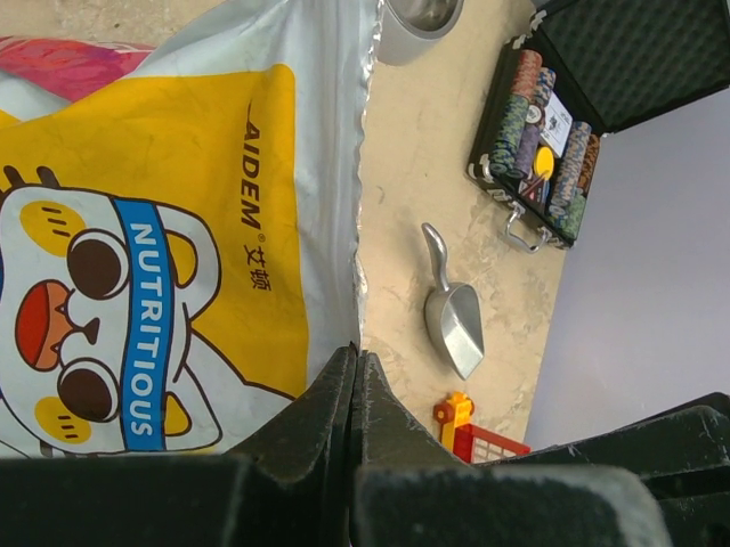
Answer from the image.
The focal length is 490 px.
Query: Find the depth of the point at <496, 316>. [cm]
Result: 74.4
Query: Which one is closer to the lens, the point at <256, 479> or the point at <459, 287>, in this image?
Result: point at <256, 479>
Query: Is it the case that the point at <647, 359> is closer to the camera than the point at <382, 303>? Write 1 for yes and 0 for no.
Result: 0
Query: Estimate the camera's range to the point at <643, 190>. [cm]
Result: 81.1
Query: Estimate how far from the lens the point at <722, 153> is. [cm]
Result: 73.7
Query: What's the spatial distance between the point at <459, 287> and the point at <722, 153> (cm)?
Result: 50.4
